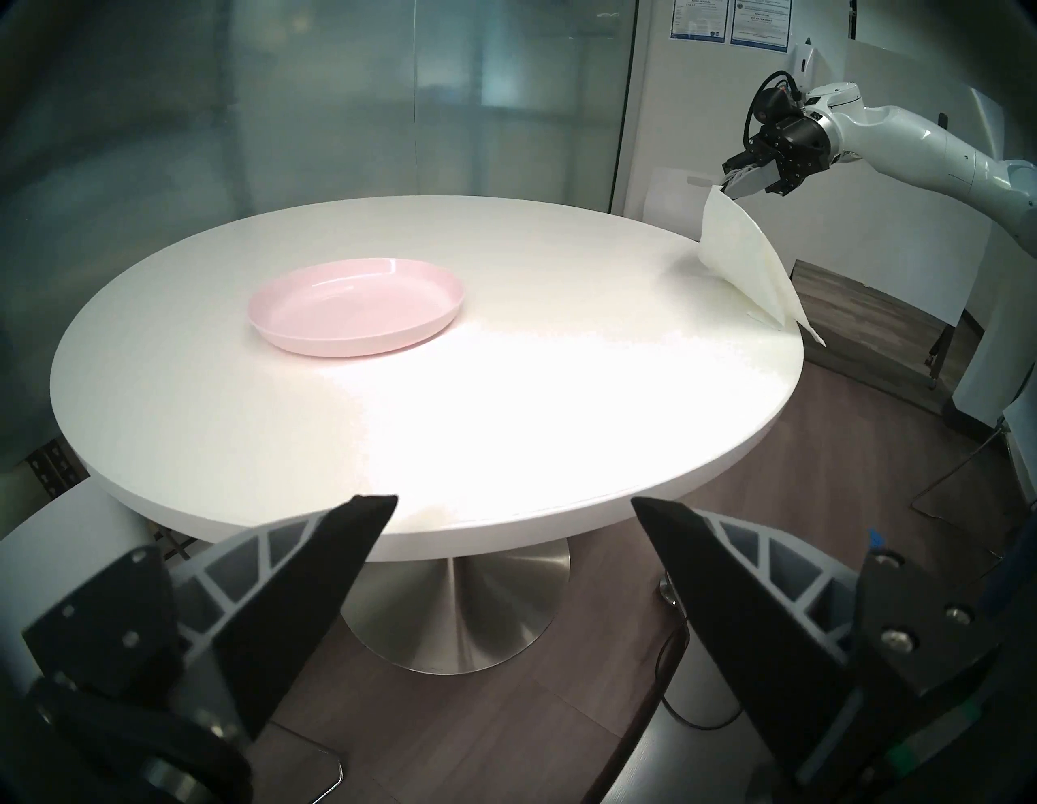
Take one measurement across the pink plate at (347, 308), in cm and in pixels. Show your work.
Physical span ~ 18.0 cm
Edge pixels: (248, 318), (463, 296)
Apparent span = sqrt((463 - 248)**2 + (318 - 296)**2) = 216 px
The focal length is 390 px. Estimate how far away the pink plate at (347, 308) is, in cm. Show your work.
Depth = focal length * physical span / apparent span = 390 * 18.0 / 216 = 32.5 cm
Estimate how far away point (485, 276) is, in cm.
43.9
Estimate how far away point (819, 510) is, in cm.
113.1
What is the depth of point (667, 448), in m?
0.224
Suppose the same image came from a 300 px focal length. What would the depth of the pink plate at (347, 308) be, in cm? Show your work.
Depth = focal length * physical span / apparent span = 300 * 18.0 / 216 = 25.0 cm
